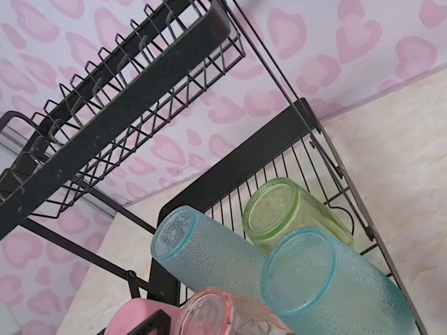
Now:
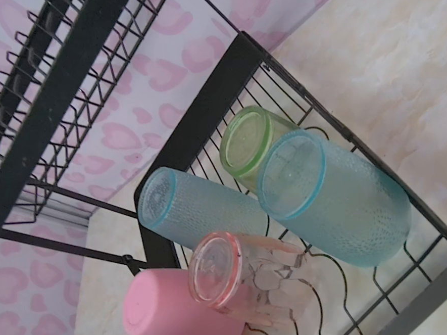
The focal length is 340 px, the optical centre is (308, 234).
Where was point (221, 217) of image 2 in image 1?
[228, 270]
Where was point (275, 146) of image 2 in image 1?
[292, 234]
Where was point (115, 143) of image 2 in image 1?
[162, 154]
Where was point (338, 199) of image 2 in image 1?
[337, 312]
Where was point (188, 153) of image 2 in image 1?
[221, 188]
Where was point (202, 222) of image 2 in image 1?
[208, 270]
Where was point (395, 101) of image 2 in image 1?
[428, 211]
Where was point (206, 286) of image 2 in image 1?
out of view
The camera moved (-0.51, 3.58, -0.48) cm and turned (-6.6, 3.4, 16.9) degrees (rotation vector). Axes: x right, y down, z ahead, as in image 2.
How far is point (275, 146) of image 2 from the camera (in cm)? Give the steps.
Same point in image 1: (292, 234)
Lens distortion: small, but non-square pixels can throw off triangulation
Estimated depth ~ 23.6 cm
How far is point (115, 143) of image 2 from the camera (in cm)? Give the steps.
Same point in image 1: (162, 154)
Lens distortion: small, but non-square pixels can throw off triangulation
Estimated depth ~ 67.7 cm
